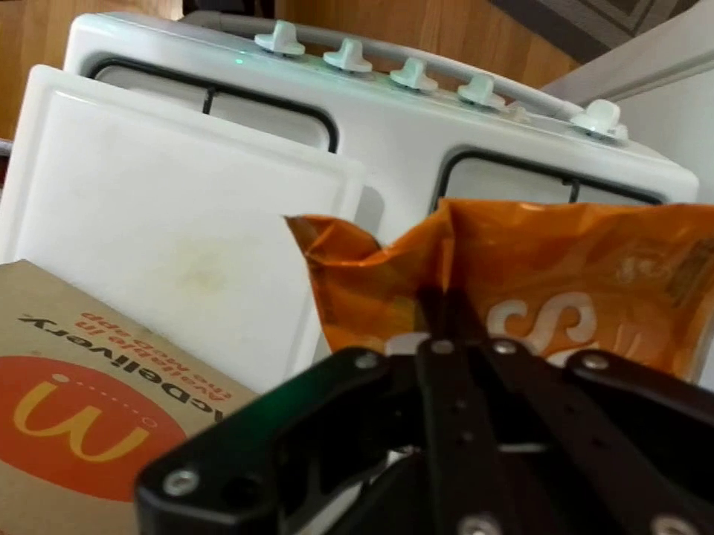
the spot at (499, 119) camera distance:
53.5 cm
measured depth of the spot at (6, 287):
38.4 cm
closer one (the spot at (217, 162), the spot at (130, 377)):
the spot at (130, 377)
